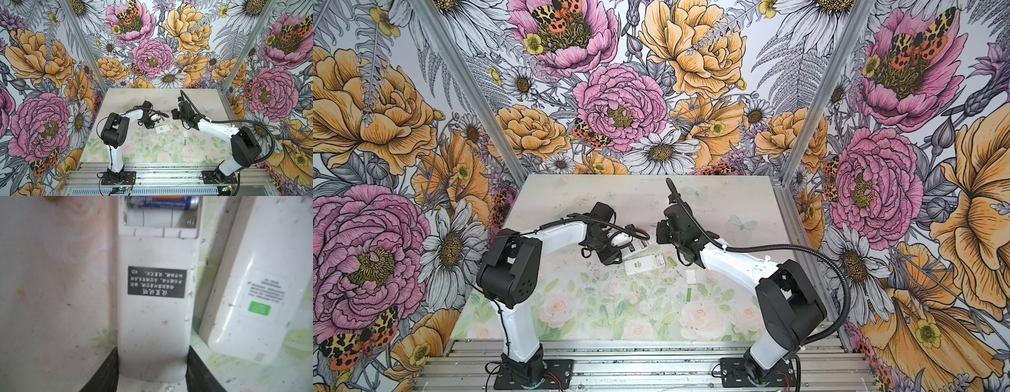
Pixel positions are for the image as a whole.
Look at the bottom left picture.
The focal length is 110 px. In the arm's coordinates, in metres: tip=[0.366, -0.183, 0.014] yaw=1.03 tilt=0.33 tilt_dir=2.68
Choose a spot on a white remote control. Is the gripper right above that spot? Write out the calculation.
White remote control: at (156, 306)
Spot straight below the gripper: (151, 353)
Gap right in the picture ≈ 0.003 m
Gap up in the picture ≈ 0.043 m
Picture right, in the arm's axes = (cos(yaw), sin(yaw)) = (cos(1.03), sin(1.03)) = (0.515, 0.857)
Picture up, in the arm's axes = (-sin(yaw), cos(yaw)) = (-0.857, 0.515)
Move = gap right × picture right + gap up × picture up = 0.003 × (0.515, 0.857) + 0.043 × (-0.857, 0.515) = (-0.035, 0.025) m
Goal = tip + move = (0.366, -0.183) + (-0.035, 0.025) = (0.331, -0.158) m
Distance to move = √((-0.035)² + 0.025²) = 0.043 m
Lined up (within 0.02 m)? 0.043 ≥ 0.02, so no
